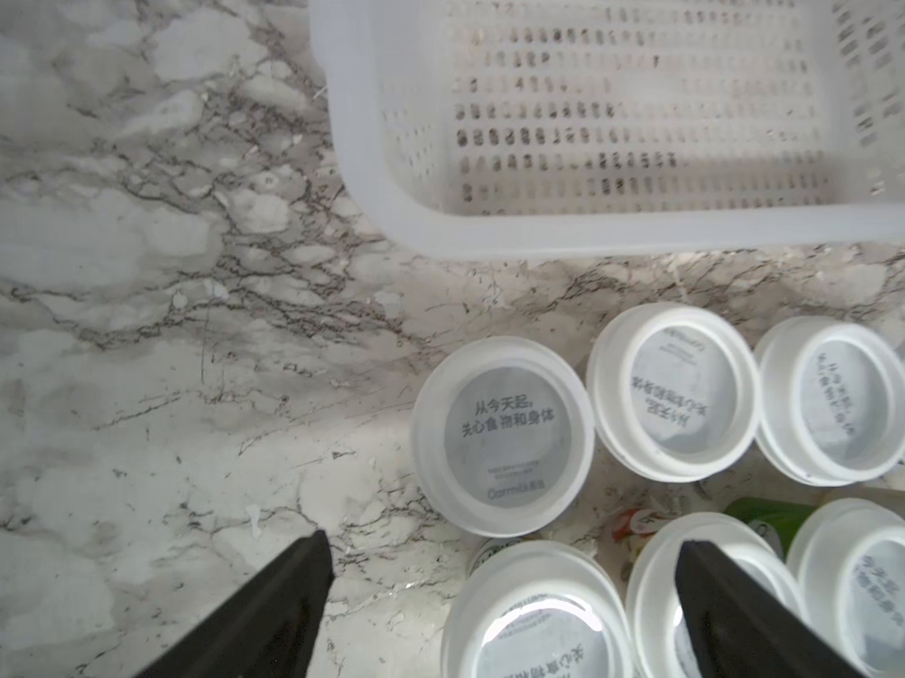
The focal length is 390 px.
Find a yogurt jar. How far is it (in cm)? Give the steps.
Position in the image: (502, 415)
Opposite edges: (412, 437), (593, 437)
Apparent span = 593 - 412 = 181 px
Physical span ~ 7.0 cm
Depth = focal length * physical span / apparent span = 390 * 7.0 / 181 = 15.1 cm
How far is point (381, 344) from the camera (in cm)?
21.6
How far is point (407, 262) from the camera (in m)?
0.22
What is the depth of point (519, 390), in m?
0.16
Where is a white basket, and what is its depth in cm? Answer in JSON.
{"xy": [552, 119], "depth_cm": 24.4}
